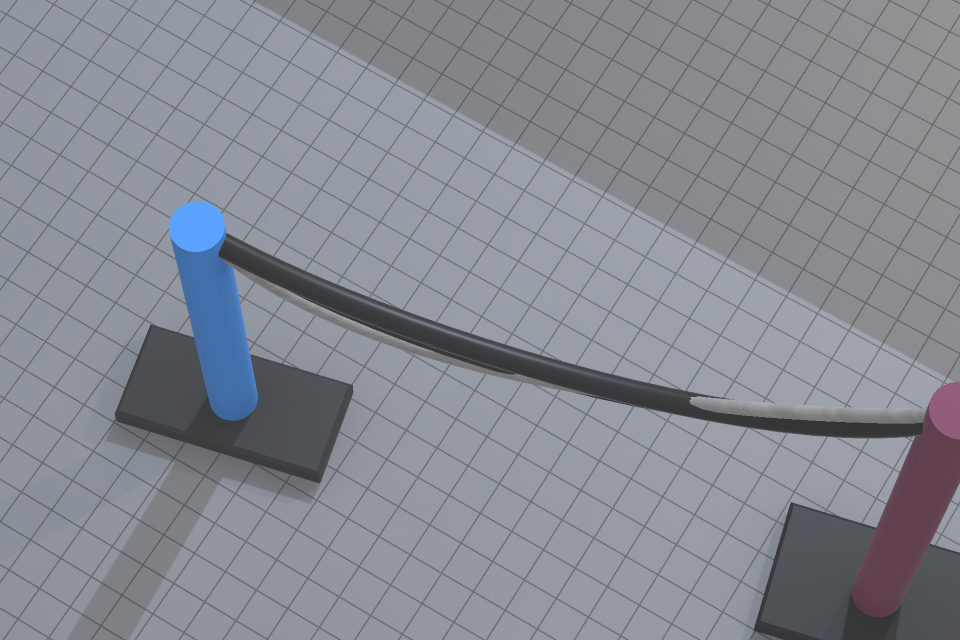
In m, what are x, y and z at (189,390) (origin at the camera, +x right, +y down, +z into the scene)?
(-0.157, 0.038, 1.468)

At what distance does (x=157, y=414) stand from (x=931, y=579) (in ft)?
1.385

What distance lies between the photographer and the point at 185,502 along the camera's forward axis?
57.41 inches

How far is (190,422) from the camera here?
1460 mm

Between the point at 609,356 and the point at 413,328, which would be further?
the point at 609,356

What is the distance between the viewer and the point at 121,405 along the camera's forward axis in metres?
1.464

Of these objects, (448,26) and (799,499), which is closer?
(799,499)

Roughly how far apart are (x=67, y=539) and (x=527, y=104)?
362 millimetres

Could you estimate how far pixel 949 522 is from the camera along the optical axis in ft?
4.775

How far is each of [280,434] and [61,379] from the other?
129 mm

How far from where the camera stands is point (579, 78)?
1.562 m

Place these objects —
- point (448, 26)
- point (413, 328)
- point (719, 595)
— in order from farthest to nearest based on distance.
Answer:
point (448, 26), point (719, 595), point (413, 328)

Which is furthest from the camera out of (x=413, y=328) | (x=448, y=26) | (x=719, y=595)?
(x=448, y=26)

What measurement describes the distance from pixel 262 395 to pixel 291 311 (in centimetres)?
6.0

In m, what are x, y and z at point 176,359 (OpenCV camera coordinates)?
(-0.165, 0.022, 1.475)

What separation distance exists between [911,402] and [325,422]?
32.0 cm

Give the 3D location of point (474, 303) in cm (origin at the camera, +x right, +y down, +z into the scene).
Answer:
(-0.3, -0.9, 150.5)

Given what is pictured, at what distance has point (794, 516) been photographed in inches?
56.71

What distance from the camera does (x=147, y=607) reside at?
1.435 meters

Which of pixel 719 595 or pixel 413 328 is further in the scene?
pixel 719 595

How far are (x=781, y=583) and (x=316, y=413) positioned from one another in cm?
26.5

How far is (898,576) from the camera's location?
1355 millimetres

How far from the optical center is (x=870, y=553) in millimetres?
1358
